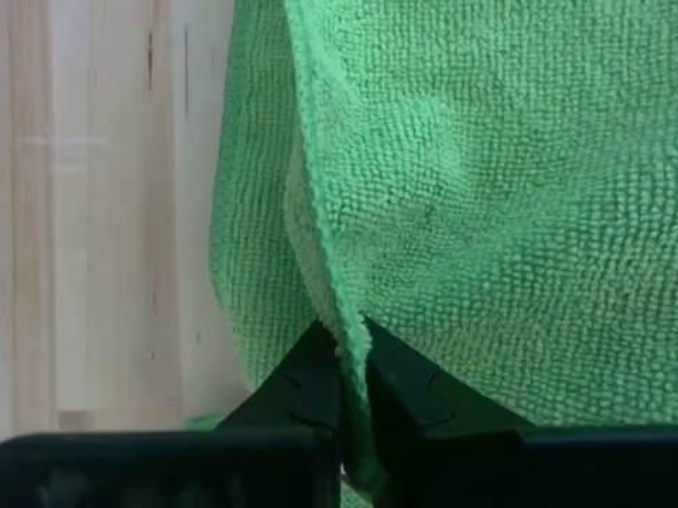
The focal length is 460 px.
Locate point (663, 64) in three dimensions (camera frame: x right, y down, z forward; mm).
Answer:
(79, -47, 117)

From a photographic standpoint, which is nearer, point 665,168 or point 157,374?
point 665,168

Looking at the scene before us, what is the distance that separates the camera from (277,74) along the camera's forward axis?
0.410ft

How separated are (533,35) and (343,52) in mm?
49

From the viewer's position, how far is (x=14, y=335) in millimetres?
142

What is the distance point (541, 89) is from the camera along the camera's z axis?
122 millimetres

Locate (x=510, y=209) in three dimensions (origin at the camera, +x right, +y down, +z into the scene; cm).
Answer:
(4.3, -1.1, 12.0)

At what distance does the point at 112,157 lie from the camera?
138 mm

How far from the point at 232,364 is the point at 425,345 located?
2.13 inches

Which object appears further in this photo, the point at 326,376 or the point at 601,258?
the point at 601,258

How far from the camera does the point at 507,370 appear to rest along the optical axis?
116mm

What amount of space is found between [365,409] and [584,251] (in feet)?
0.215

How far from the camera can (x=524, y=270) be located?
0.113 metres

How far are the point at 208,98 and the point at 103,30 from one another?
0.146ft

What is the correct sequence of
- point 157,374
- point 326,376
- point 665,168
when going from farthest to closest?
1. point 157,374
2. point 665,168
3. point 326,376

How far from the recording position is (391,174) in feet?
0.385

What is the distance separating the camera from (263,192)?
0.122 metres

